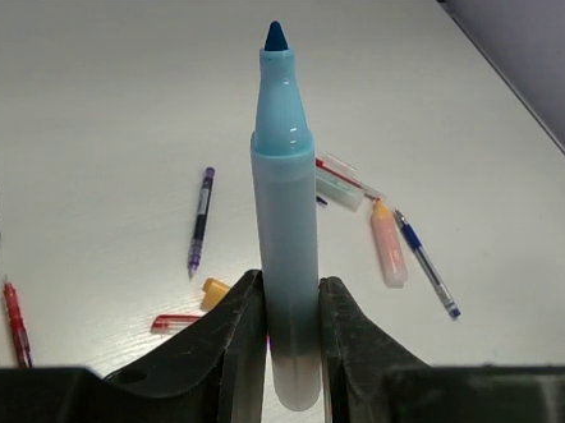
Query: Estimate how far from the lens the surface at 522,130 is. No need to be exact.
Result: 748 mm
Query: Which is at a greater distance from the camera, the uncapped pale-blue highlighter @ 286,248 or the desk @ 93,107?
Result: the desk
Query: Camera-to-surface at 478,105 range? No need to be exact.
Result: 743 mm
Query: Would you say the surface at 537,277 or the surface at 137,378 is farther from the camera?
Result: the surface at 537,277
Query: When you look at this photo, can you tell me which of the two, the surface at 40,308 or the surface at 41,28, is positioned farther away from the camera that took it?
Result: the surface at 41,28
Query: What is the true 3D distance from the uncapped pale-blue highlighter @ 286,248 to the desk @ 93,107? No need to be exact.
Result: 444 mm
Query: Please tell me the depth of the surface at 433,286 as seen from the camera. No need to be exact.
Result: 520 mm
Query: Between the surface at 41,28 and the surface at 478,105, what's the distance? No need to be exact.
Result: 584 mm
